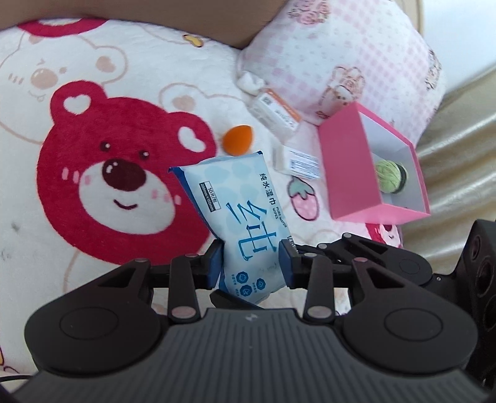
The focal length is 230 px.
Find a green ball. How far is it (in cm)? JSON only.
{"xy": [387, 177], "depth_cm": 46.9}
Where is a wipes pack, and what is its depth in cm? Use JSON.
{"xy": [239, 217], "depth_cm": 16.0}
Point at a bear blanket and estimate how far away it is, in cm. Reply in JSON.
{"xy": [102, 174], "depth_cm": 22.0}
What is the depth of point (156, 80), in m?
0.29
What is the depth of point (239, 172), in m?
0.17
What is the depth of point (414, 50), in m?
0.38
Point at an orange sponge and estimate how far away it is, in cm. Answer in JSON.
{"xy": [237, 139], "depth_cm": 30.8}
